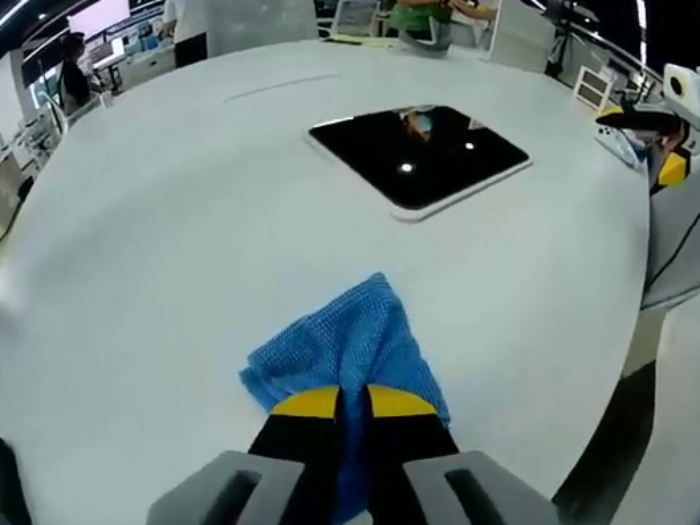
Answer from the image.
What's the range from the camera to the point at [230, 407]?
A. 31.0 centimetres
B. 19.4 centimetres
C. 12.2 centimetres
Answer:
C. 12.2 centimetres
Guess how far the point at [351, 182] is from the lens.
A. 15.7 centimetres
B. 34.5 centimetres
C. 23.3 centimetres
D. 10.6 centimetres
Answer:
C. 23.3 centimetres
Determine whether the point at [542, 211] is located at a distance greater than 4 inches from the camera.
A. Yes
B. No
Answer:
A. Yes
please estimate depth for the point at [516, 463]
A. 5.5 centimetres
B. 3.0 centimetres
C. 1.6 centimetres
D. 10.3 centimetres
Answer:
D. 10.3 centimetres
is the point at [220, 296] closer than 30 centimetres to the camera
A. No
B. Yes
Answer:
B. Yes
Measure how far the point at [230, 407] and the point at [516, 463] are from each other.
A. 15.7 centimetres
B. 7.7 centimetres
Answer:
A. 15.7 centimetres
